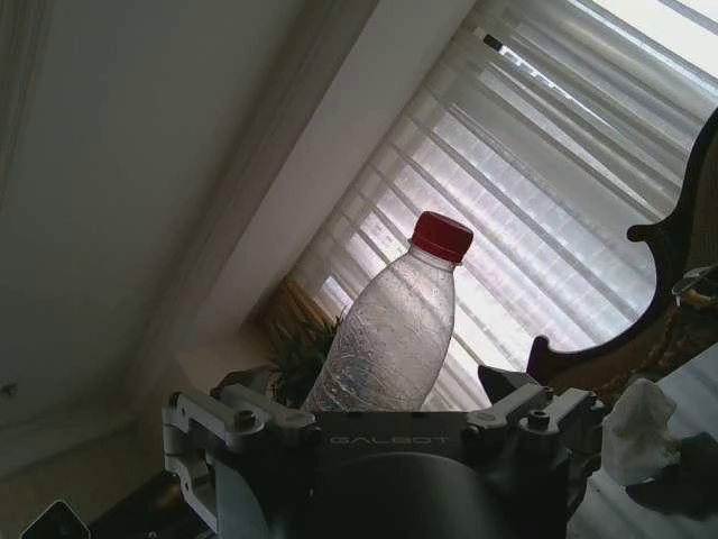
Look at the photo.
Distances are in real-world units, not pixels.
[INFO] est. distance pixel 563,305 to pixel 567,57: 4.1 feet
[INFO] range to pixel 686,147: 6.2 feet
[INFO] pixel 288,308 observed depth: 10.3 feet
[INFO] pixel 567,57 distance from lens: 7.0 feet
